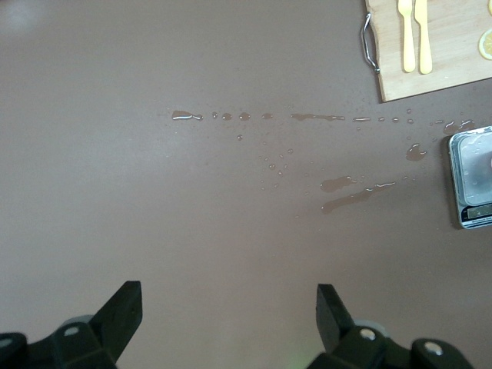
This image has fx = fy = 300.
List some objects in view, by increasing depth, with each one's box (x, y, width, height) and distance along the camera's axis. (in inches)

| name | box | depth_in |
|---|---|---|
| yellow knife | [414, 0, 19, 75] | 22.5 |
| wooden cutting board | [366, 0, 126, 101] | 22.7 |
| clear kitchen scale | [449, 126, 43, 103] | 23.0 |

